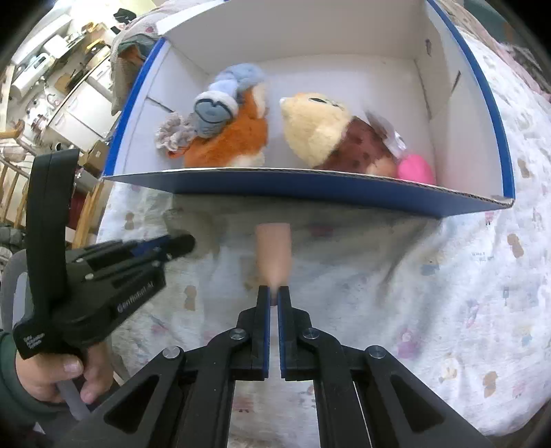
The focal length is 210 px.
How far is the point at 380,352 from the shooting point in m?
0.063

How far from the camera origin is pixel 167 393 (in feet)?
0.143

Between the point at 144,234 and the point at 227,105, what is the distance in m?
0.206

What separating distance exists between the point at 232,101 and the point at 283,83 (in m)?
0.110

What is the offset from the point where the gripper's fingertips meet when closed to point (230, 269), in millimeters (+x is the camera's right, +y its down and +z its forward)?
(-43, -7, 75)

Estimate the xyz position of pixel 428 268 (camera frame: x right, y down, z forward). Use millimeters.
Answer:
(135, 25, 148)

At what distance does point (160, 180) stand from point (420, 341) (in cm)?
26.3

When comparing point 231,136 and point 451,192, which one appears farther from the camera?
point 231,136

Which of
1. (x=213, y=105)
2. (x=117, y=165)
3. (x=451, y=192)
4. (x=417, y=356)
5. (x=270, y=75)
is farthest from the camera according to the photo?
(x=270, y=75)

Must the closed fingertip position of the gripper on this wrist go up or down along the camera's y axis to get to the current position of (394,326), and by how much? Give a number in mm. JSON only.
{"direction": "down", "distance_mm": 36}

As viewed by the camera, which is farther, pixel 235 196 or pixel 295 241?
pixel 235 196

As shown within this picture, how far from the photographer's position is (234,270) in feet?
0.667

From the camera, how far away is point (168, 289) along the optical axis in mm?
221

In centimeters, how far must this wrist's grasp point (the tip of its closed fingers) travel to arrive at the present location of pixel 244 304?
7.1

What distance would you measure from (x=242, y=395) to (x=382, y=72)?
39.0cm

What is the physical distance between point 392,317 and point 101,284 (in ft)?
0.702

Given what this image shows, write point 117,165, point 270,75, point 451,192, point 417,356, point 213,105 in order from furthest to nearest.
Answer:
point 270,75 > point 117,165 > point 213,105 > point 417,356 > point 451,192

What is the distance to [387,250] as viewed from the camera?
16.4cm

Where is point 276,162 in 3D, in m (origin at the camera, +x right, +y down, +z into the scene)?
(0.003, -0.081, 0.215)

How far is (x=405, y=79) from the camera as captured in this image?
163 mm

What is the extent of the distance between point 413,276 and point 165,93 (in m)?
0.355

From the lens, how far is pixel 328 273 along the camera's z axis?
17.7cm

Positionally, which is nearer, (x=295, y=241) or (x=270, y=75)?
(x=295, y=241)

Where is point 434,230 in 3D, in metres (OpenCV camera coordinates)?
(0.148, -0.008, 0.154)

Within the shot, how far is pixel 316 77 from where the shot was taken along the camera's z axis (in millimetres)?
205

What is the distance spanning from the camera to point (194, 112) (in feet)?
0.555

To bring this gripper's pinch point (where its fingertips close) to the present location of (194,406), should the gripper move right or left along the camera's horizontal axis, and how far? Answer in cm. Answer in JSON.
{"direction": "left", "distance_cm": 2.2}
